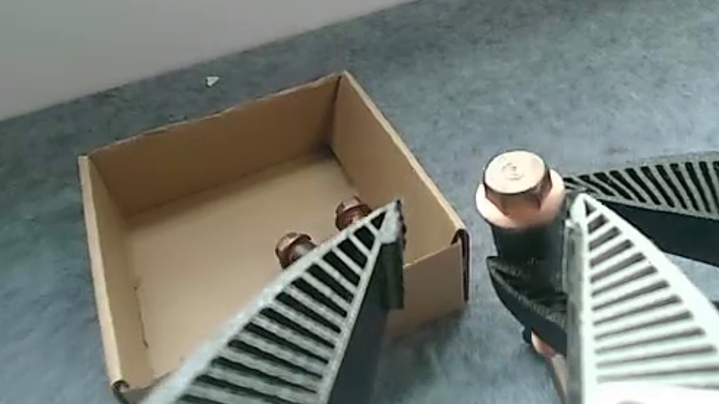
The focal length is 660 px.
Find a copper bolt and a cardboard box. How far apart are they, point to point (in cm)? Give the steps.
Copper bolt: pixel (352, 204), depth ≈ 35.7 cm
Cardboard box: pixel (189, 202), depth ≈ 38.8 cm
Difference in the image plane ≈ 9.9 cm
Depth difference = 38.8 − 35.7 = 3.1 cm
Straight-line distance = √(difference in the image plane² + depth difference²) = √(9.9² + 3.1²) = 10.4 cm
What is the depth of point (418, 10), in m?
0.558
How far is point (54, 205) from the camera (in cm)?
39.8
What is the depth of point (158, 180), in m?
0.377
